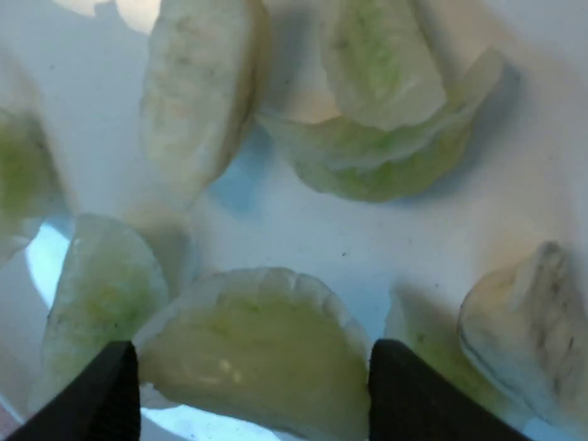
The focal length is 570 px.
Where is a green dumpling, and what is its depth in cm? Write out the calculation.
Position in the image: (253, 351)
Edge pixels: (243, 420), (276, 268)
Apparent size = sqrt((276 - 243)^2 + (420 - 268)^2) = 156 px
Actual size: about 3.3 cm
Distance = focal length * actual size / apparent size = 570 * 3.3 / 156 = 12.1 cm
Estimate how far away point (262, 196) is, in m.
0.166
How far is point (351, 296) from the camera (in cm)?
16.8
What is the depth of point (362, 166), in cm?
14.3
